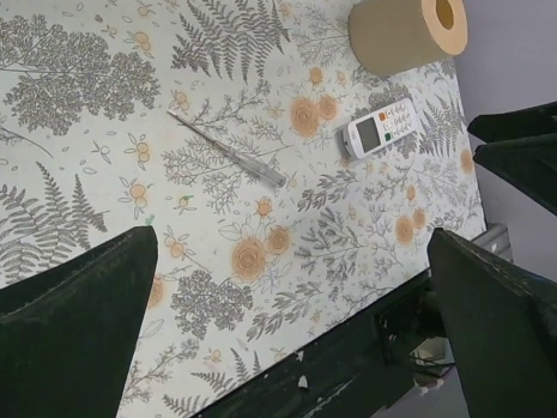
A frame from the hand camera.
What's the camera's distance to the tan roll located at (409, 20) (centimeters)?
51 centimeters.
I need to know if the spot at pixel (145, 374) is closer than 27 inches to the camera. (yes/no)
Yes.
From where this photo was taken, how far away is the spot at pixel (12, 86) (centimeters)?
33 centimeters.
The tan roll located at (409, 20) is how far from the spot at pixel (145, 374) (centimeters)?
45 centimeters.
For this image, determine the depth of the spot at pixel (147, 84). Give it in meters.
0.40 meters.
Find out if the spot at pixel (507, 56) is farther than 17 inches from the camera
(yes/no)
Yes.
